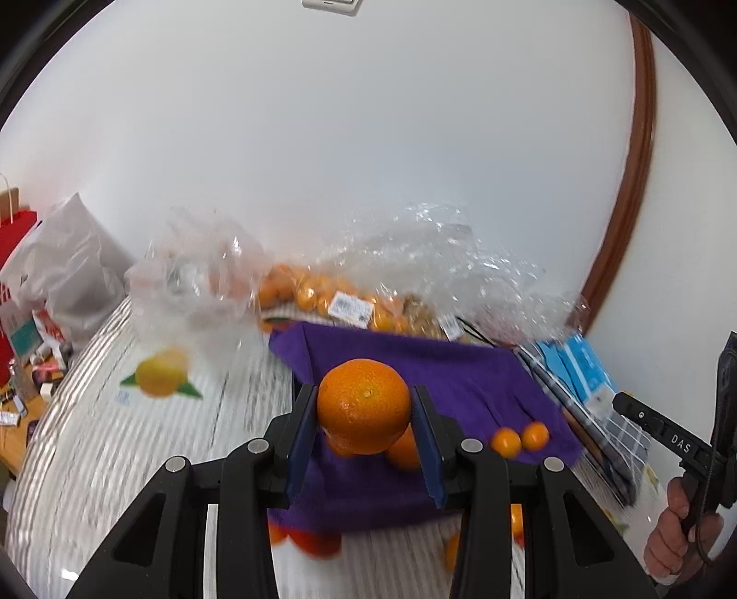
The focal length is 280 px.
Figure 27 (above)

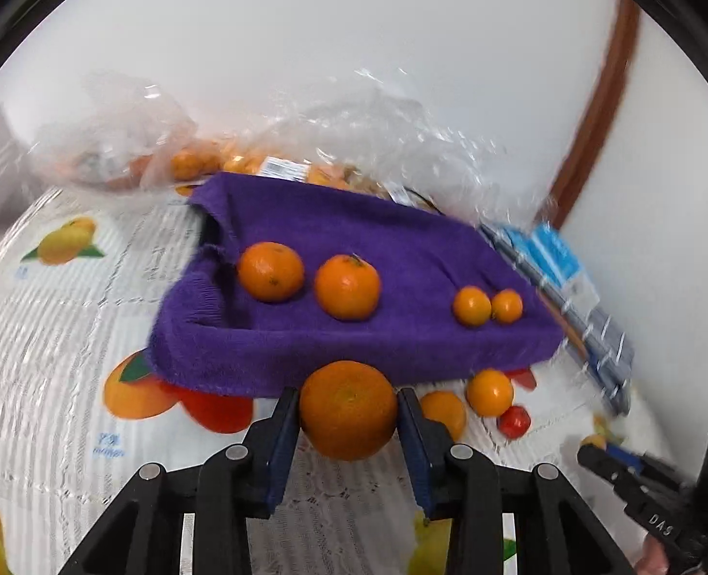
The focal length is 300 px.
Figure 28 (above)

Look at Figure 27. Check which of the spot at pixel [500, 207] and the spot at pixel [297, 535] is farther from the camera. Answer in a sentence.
Of the two, the spot at pixel [500, 207] and the spot at pixel [297, 535], the farther is the spot at pixel [500, 207].

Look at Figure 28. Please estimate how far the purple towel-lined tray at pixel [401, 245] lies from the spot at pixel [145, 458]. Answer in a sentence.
Taking depth into account, the purple towel-lined tray at pixel [401, 245] and the spot at pixel [145, 458] are 30.1 cm apart.

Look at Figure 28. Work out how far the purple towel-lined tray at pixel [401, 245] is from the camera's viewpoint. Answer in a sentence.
The depth of the purple towel-lined tray at pixel [401, 245] is 32.7 cm.

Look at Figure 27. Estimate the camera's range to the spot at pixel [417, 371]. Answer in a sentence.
The image puts the spot at pixel [417, 371] at a depth of 34.9 cm.

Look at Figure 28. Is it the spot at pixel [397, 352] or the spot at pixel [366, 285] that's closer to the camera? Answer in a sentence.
For the spot at pixel [397, 352] versus the spot at pixel [366, 285], closer to the camera is the spot at pixel [397, 352].

